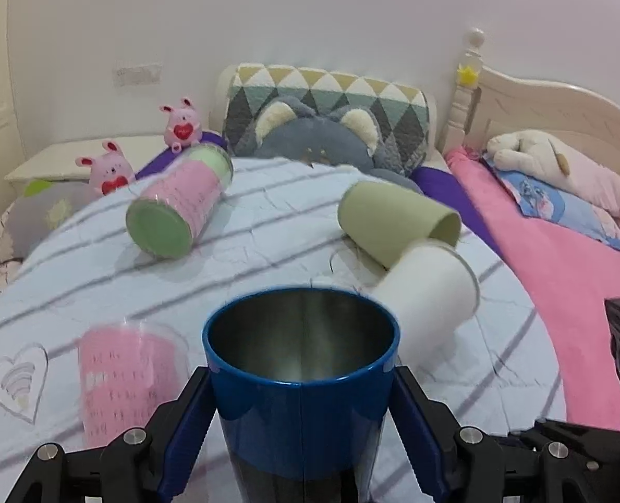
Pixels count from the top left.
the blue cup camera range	8.1 cm
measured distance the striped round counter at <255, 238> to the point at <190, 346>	13.7 cm
